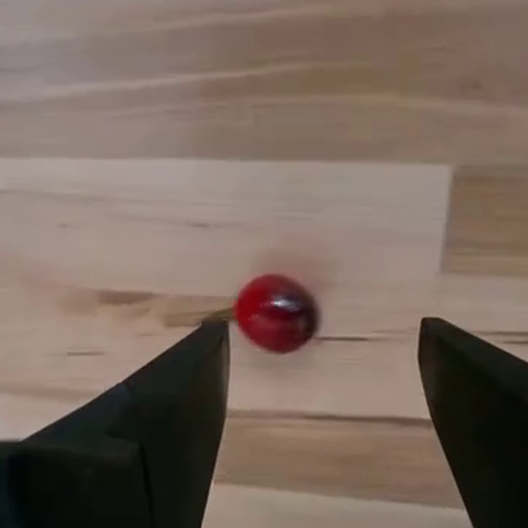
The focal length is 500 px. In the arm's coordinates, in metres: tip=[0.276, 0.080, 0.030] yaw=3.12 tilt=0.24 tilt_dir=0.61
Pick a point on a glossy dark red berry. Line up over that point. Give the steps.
Glossy dark red berry: at (275, 312)
Spot straight below the gripper: (348, 252)
Offset right in the image ~ -0.018 m
Offset up in the image ~ -0.010 m
Image right, in the arm's axes = (cos(yaw), sin(yaw)) = (cos(3.12), sin(3.12)) = (-1.000, 0.022)
Image up, in the arm's axes = (-sin(yaw), cos(yaw)) = (-0.022, -1.000)
Move = offset right * image right + offset up * image up = -0.018 * (-1.000, 0.022) + (-0.010) * (-0.022, -1.000) = (0.018, 0.010) m
Target = tip + move = (0.276, 0.080) + (0.018, 0.010) = (0.294, 0.090) m
Length of the move = sqrt(0.018**2 + 0.010**2) = 0.021 m
Lined up before the move (within 0.02 m)? 0.021 >= 0.02, so no
